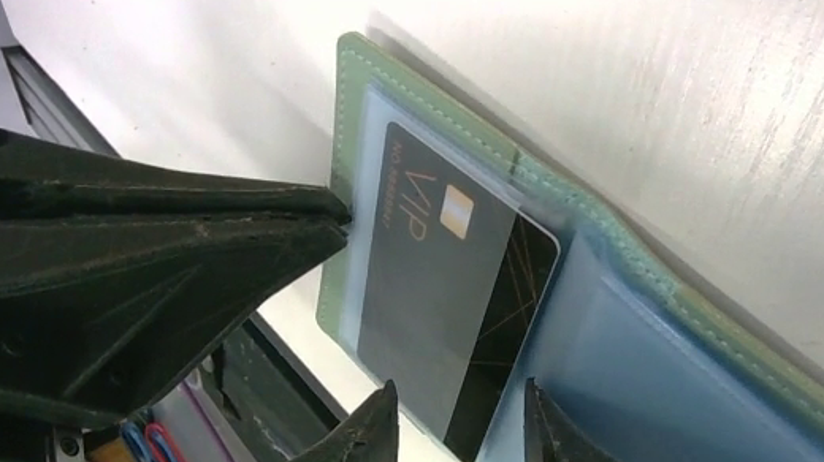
How far must the fingertips go to be at the black VIP credit card?

3.3 centimeters

